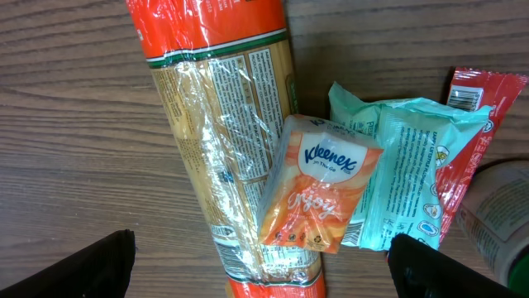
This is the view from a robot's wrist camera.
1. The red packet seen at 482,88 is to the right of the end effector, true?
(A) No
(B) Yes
(B)
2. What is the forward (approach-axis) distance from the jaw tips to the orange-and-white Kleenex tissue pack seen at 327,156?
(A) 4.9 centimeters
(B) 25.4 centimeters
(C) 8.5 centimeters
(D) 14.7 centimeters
(A)
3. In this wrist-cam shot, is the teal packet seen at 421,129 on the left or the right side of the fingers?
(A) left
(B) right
(B)
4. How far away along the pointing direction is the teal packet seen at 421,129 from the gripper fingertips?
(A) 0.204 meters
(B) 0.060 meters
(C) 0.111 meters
(B)
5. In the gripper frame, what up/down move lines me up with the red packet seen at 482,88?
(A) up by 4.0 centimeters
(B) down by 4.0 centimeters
(A)
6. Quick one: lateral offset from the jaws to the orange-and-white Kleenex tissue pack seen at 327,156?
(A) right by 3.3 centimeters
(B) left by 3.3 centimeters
(A)
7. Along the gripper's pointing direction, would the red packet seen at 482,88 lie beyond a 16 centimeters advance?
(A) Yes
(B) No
(B)
